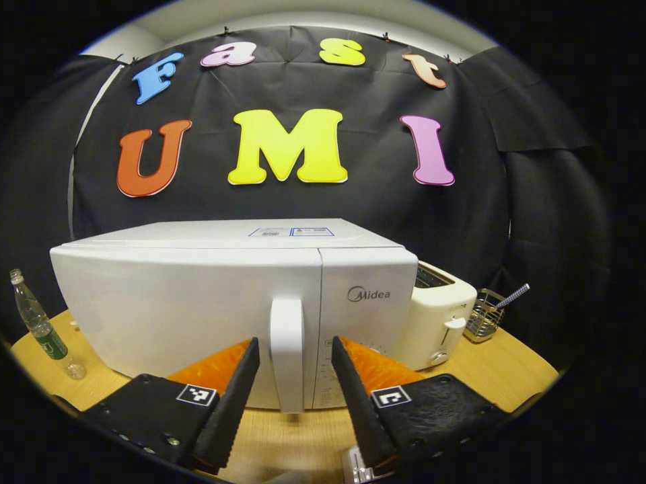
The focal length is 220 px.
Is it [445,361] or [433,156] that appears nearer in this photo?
[445,361]

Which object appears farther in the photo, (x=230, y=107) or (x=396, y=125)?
(x=396, y=125)

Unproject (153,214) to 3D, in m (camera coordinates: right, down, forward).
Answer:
(-0.524, -0.103, 0.510)

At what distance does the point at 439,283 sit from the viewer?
28.0 cm

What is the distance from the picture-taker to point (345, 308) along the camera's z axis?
0.145 metres

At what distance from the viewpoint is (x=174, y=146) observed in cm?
49.8

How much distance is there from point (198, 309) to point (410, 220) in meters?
0.633

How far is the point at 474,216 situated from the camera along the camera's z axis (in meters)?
0.623

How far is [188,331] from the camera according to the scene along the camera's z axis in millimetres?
130

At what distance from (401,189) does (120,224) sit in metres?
0.933

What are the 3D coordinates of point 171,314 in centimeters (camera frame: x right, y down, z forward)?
(-11.4, 6.3, 12.6)

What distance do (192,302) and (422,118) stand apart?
849 millimetres

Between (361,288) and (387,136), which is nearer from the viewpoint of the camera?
(361,288)

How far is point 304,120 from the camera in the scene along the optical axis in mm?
575

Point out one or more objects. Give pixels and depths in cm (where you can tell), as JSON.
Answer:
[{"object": "toaster", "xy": [439, 316], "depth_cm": 22.4}, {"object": "wooden table", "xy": [479, 369]}, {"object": "bottle", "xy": [39, 322]}, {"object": "handle", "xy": [286, 349]}, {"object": "closed microwave", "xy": [196, 303], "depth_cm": 12.8}]

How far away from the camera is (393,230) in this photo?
0.630 meters

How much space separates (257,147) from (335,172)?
9.85 inches

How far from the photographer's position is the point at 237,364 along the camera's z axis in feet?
0.299
